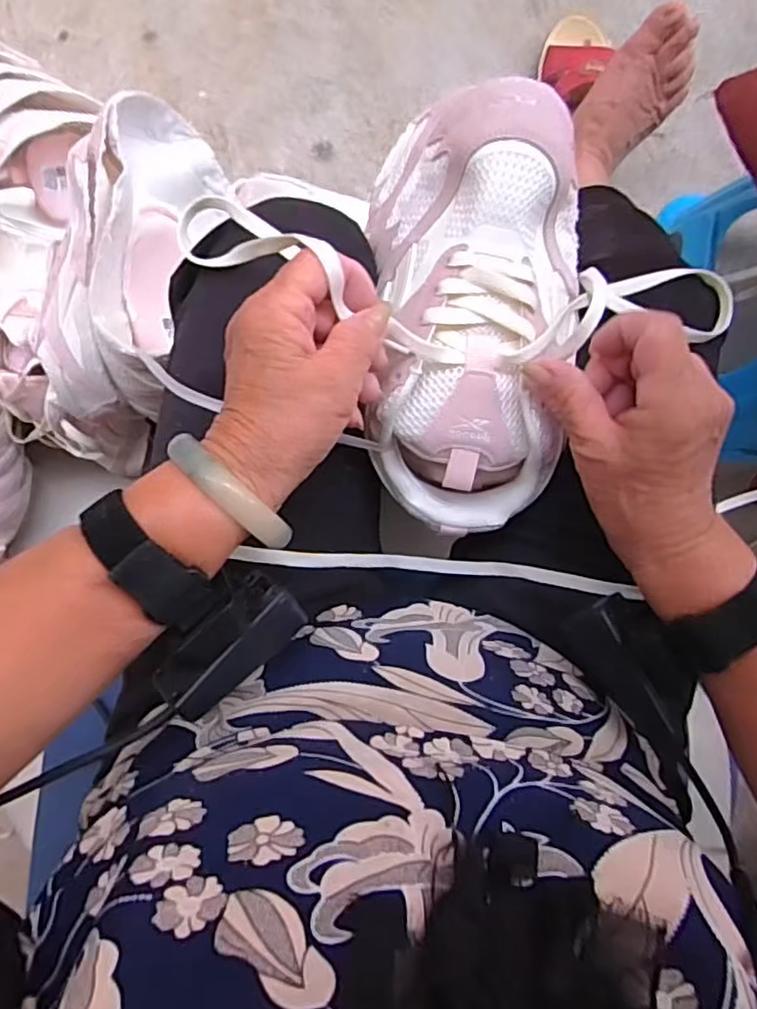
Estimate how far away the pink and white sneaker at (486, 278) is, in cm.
36.2
